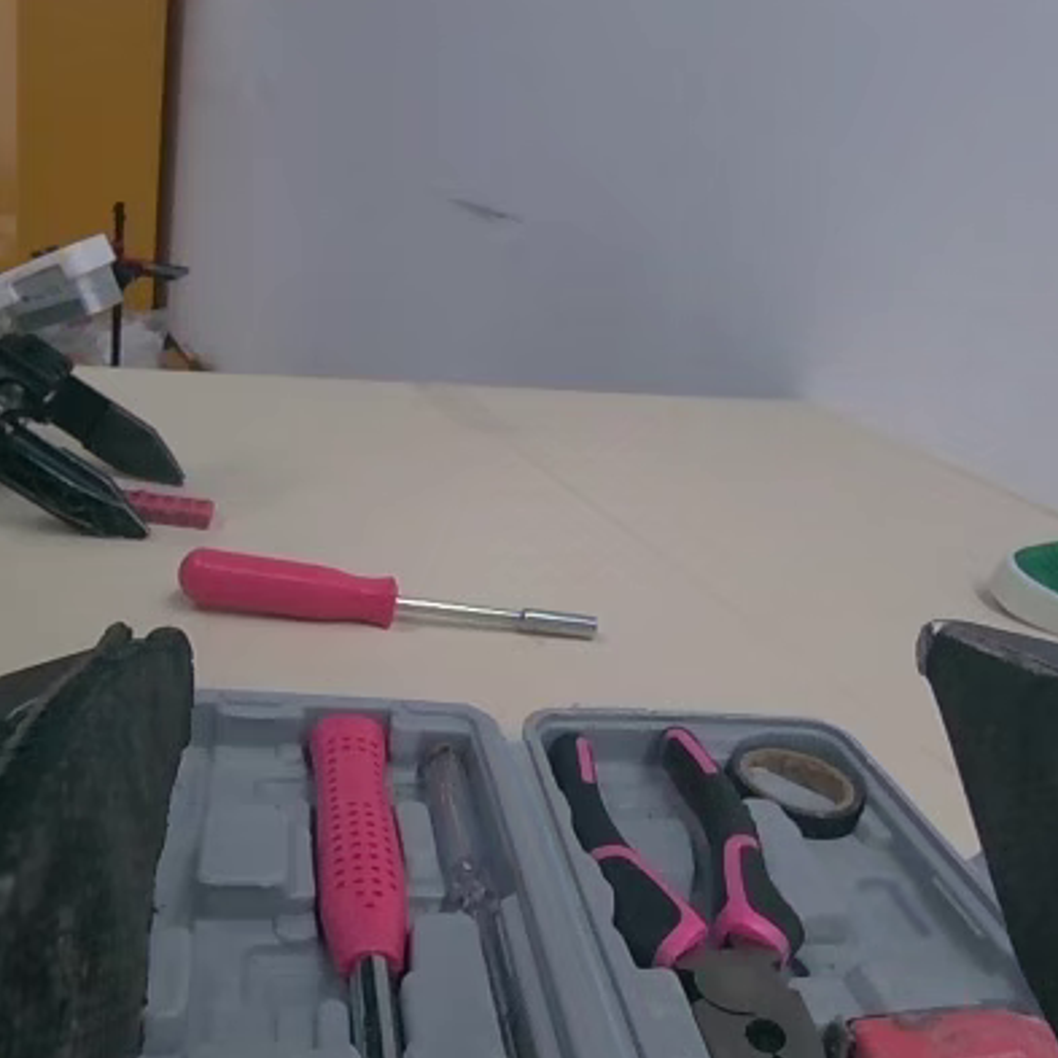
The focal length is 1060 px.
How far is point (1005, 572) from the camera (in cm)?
58.9
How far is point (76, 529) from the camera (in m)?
0.47
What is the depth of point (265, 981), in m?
0.24
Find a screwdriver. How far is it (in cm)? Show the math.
Pixel: (224, 580)
Endpoints: (178, 576), (594, 617)
Span in the image = sqrt((594 - 178)**2 + (617 - 576)**2) = 418 px
Actual span ~ 17.4 cm
Depth = focal length * actual span / span in the image = 1060 * 17.4 / 418 = 44.1 cm
